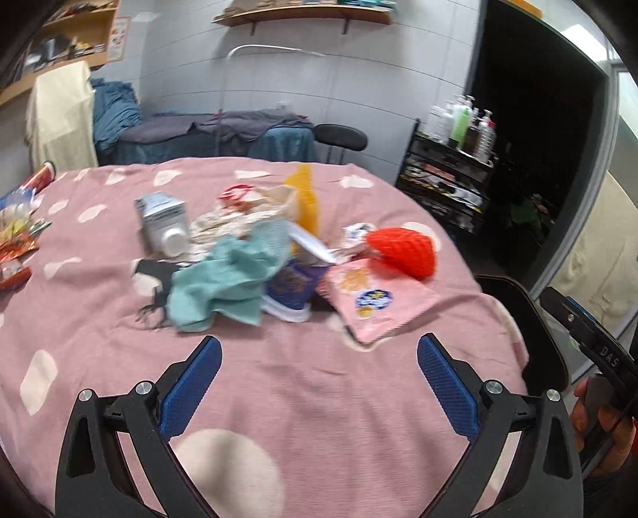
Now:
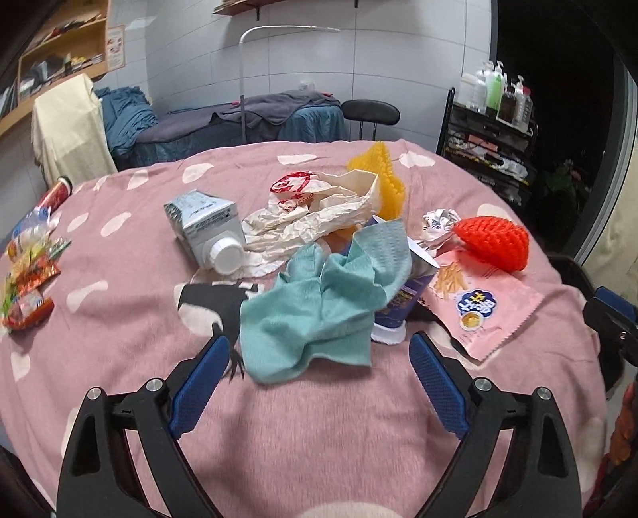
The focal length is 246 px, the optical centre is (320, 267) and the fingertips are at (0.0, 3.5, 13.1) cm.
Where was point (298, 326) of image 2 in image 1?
[208, 289]
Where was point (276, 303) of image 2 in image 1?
[198, 274]
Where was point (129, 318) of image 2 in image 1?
[94, 283]
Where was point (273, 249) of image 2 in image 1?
[209, 242]
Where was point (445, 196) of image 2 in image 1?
[373, 213]
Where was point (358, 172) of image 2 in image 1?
[284, 187]
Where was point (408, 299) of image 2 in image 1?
[302, 284]
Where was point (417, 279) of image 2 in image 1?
[307, 268]
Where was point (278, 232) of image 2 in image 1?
[215, 229]
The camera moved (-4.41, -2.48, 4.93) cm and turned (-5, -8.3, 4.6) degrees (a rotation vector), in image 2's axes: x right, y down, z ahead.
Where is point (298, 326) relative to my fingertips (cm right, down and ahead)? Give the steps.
Same point in image 1: (208, 289)
Lens distortion: small
Corrected for the turn = (208, 289) rotated by (5, 8.3, -4.6) degrees = (250, 274)
Shift in y = 274 - 326 = -52 px
Pixels from centre = 274 - 267 = 7 px
Depth = (focal length × move down - pixels from centre × move ahead) / shift = (246 × (-2.48) - 7 × 4.93) / (-52) = (-610.08 - 34.51) / (-52) = -644.59 / (-52) = 12.4 cm
Right of the camera = (x - centre x) × depth / focal length = (298 - 320) × 12.4 / 246 = -1.1 cm
Down from the camera = (y - centre y) × depth / focal length = (326 - 267) × 12.4 / 246 = 3.0 cm
From the fingertips = (right, down, depth) - fingertips = (-1.1, 3.0, 12.4) - (0.0, 3.5, 13.1) = (-1.1, -0.5, -0.7) cm
Between the fingers? yes
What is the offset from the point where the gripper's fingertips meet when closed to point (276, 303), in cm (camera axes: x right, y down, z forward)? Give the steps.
Same point in image 1: (198, 274)
Lens distortion: small
Corrected for the turn = (198, 274) rotated by (5, 8.3, -4.6) degrees = (240, 261)
Shift in y = 261 - 303 = -42 px
Pixels from centre = 261 - 267 = -6 px
Depth = (focal length × move down - pixels from centre × move ahead) / shift = (246 × (-2.48) - (-6) × 4.93) / (-42) = (-610.08 - (-29.58)) / (-42) = -580.5 / (-42) = 13.8 cm
Right of the camera = (x - centre x) × depth / focal length = (276 - 320) × 13.8 / 246 = -2.5 cm
Down from the camera = (y - centre y) × depth / focal length = (303 - 267) × 13.8 / 246 = 2.0 cm
From the fingertips = (right, down, depth) - fingertips = (-2.5, 2.0, 13.8) - (0.0, 3.5, 13.1) = (-2.5, -1.5, 0.7) cm
Between the fingers? maybe
